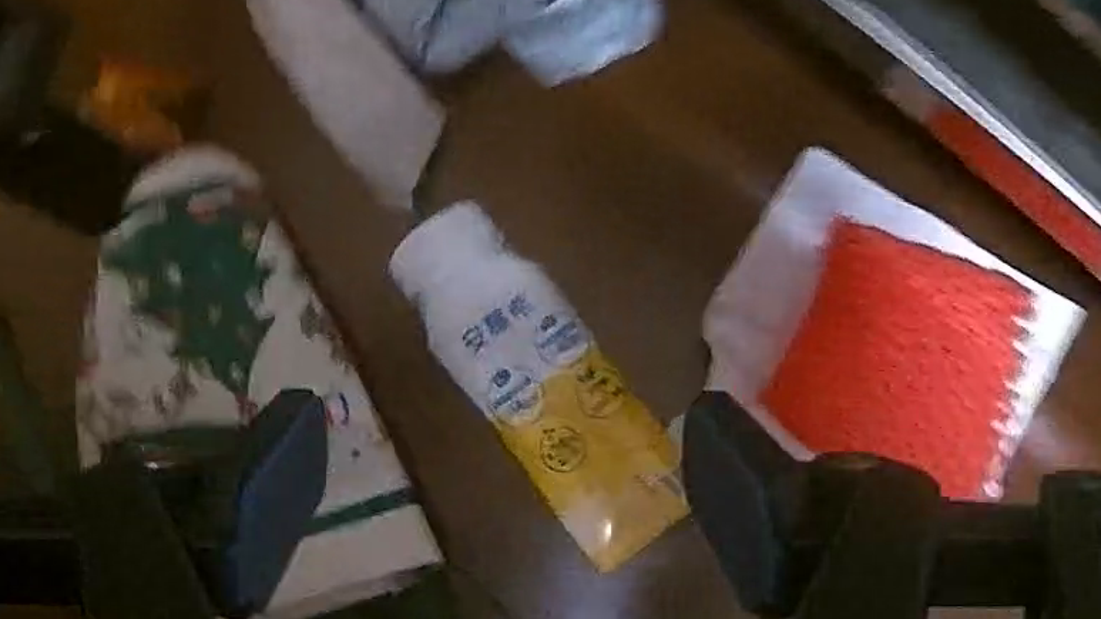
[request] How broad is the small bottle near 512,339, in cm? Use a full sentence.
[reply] The width of the small bottle near 512,339 is 4.2 centimeters.
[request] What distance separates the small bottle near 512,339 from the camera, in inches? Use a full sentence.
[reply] Along the camera's viewing axis, the small bottle near 512,339 is 13.5 inches out.
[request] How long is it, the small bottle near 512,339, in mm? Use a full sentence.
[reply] Measured end to end, the small bottle near 512,339 is approximately 133 millimeters.
